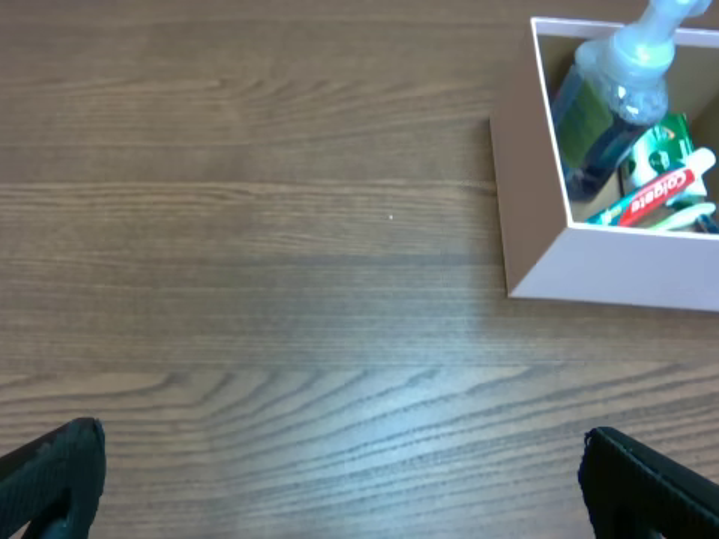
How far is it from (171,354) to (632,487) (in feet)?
1.004

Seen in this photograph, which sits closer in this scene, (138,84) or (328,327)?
(328,327)

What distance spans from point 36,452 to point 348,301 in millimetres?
286

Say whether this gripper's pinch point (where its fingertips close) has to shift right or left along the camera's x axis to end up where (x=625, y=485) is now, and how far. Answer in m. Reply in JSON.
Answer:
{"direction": "right", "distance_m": 0.048}

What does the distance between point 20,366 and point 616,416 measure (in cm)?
40.4

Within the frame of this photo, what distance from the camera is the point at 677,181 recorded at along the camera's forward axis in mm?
373

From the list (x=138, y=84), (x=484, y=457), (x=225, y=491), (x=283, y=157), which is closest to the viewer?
(x=225, y=491)

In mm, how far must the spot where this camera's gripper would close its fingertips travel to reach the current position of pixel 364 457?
230

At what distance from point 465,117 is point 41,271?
1.233 feet

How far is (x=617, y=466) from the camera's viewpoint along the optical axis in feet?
0.274

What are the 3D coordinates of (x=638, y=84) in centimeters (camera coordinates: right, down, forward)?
(18.4, -12.2, 32.4)

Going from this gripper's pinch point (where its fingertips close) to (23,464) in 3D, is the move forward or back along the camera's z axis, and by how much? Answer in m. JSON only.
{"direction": "back", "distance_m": 0.024}

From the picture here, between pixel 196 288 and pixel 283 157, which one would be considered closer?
pixel 196 288

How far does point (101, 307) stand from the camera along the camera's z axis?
34.1 centimetres

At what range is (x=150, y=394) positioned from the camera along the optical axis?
31.6 cm

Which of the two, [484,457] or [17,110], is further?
[17,110]

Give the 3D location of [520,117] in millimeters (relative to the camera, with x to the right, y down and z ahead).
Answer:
(120, -114, 366)

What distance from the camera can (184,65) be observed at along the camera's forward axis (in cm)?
46.1

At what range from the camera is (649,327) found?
0.365 m

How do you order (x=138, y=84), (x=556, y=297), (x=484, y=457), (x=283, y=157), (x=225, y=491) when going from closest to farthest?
(x=225, y=491), (x=484, y=457), (x=556, y=297), (x=283, y=157), (x=138, y=84)

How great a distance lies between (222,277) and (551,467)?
26.0 centimetres

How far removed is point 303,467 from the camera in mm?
303

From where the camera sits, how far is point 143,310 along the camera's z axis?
343 mm

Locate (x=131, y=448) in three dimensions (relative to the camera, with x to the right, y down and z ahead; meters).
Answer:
(-0.144, 0.113, 0.300)

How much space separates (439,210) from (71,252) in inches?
11.39

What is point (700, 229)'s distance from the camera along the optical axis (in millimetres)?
403

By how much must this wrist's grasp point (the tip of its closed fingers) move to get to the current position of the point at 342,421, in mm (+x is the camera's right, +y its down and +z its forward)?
(-8, 65, 223)
